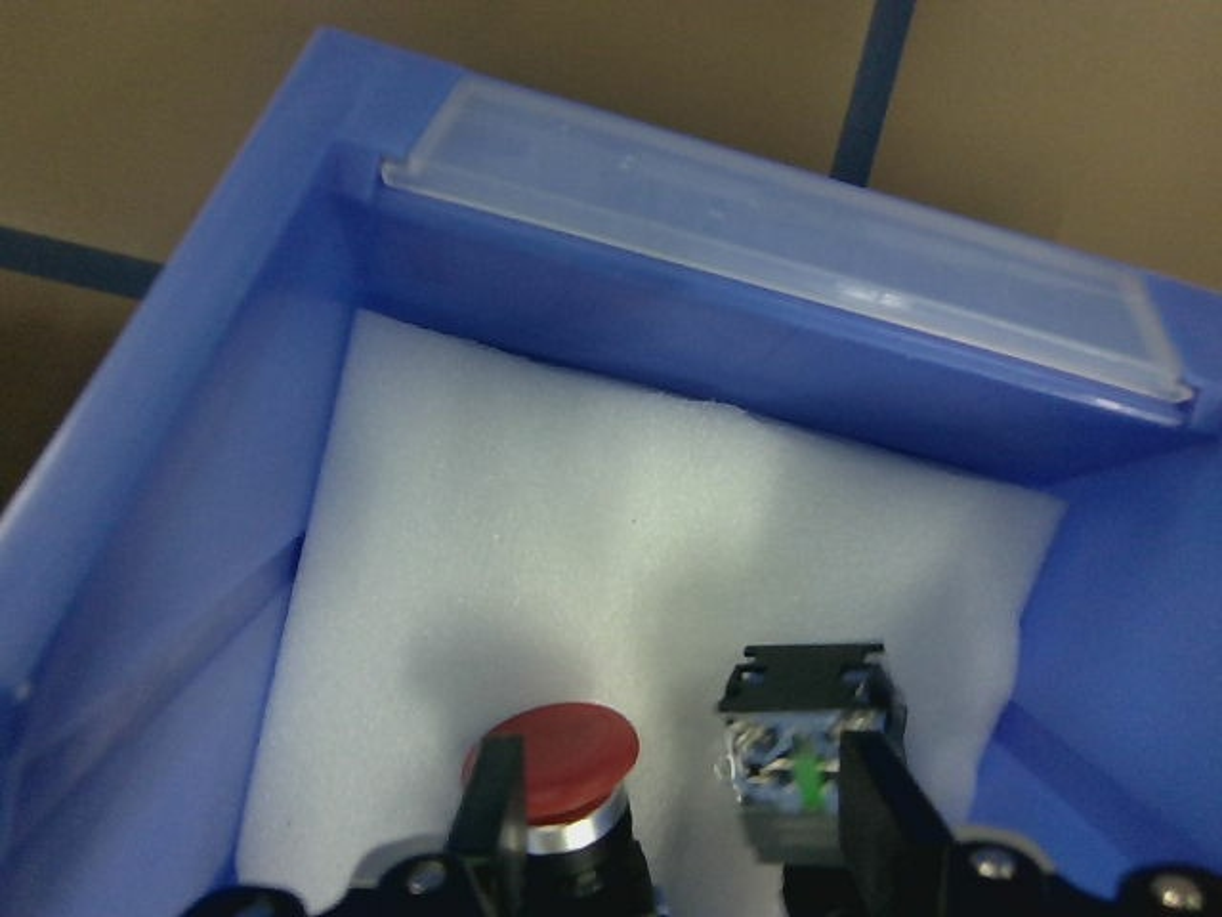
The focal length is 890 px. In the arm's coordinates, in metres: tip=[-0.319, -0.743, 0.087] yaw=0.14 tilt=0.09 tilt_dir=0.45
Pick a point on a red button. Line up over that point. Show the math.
Red button: pixel (583, 746)
Going straight down, the gripper lands at: (646, 682)
Error right in the image ≈ -0.016 m
Error up in the image ≈ -0.005 m
Image right, in the arm's axes = (cos(yaw), sin(yaw)) = (cos(0.14), sin(0.14)) = (0.990, 0.140)
Image up, in the arm's axes = (-sin(yaw), cos(yaw)) = (-0.140, 0.990)
Move = error right * image right + error up * image up = -0.016 * (0.990, 0.140) + (-0.005) * (-0.140, 0.990) = (-0.015, -0.007) m
Target = tip + move = (-0.319, -0.743) + (-0.015, -0.007) = (-0.334, -0.750) m
Distance to move = sqrt((-0.015)^2 + (-0.007)^2) = 0.017 m
Lined up before the move (within 0.02 m)? 0.017 < 0.02, so yes
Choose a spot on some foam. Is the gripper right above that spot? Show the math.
Foam: pixel (537, 533)
Going straight down, the gripper lands at: (646, 682)
Error right in the image ≈ -0.024 m
Error up in the image ≈ 0.038 m
Image right, in the arm's axes = (cos(yaw), sin(yaw)) = (cos(0.14), sin(0.14)) = (0.990, 0.140)
Image up, in the arm's axes = (-sin(yaw), cos(yaw)) = (-0.140, 0.990)
Move = error right * image right + error up * image up = -0.024 * (0.990, 0.140) + 0.038 * (-0.140, 0.990) = (-0.029, 0.034) m
Target = tip + move = (-0.319, -0.743) + (-0.029, 0.034) = (-0.348, -0.709) m
Distance to move = sqrt((-0.029)^2 + 0.034^2) = 0.045 m
Lined up (within 0.02 m)? 0.045 >= 0.02, so no
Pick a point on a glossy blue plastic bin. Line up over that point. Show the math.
Glossy blue plastic bin: pixel (422, 191)
Going straight down, the gripper lands at: (646, 682)
Error right in the image ≈ -0.042 m
Error up in the image ≈ 0.105 m
Image right, in the arm's axes = (cos(yaw), sin(yaw)) = (cos(0.14), sin(0.14)) = (0.990, 0.140)
Image up, in the arm's axes = (-sin(yaw), cos(yaw)) = (-0.140, 0.990)
Move = error right * image right + error up * image up = -0.042 * (0.990, 0.140) + 0.105 * (-0.140, 0.990) = (-0.056, 0.098) m
Target = tip + move = (-0.319, -0.743) + (-0.056, 0.098) = (-0.375, -0.645) m
Distance to move = sqrt((-0.056)^2 + 0.098^2) = 0.113 m
Lined up before the move (within 0.02 m)? 0.113 >= 0.02, so no
